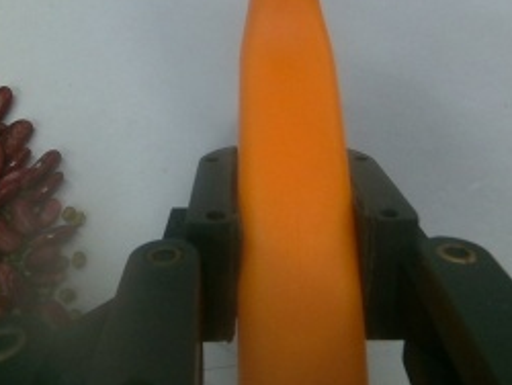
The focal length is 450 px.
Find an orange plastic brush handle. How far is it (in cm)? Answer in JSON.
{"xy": [300, 287], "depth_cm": 7.8}
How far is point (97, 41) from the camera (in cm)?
18.0
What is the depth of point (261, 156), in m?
0.093
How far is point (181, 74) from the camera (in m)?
0.173
